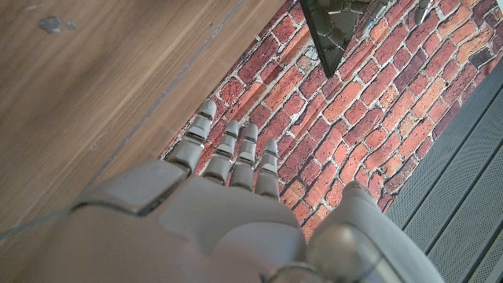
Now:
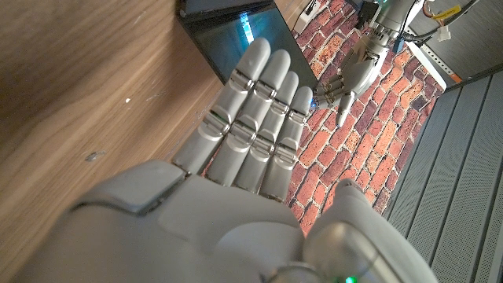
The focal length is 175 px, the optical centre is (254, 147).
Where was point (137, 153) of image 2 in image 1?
[132, 58]
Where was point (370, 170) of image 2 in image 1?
[402, 133]
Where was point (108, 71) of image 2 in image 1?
out of view
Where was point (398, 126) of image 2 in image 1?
[447, 86]
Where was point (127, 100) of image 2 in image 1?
out of view
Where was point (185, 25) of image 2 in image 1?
out of view
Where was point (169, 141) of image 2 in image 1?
[175, 59]
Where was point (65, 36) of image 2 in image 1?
out of view
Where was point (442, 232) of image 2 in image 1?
[459, 208]
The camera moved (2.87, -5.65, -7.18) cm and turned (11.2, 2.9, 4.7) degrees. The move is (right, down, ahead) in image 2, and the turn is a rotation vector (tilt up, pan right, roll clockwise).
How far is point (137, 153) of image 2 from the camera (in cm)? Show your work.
Match in image 1: (132, 58)
Lens distortion: small, but non-square pixels can throw off triangulation
Depth by eye ≈ 29.9 cm
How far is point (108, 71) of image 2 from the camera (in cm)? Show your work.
Match in image 1: out of view, so can't triangulate
Depth by eye ≈ 16.3 cm
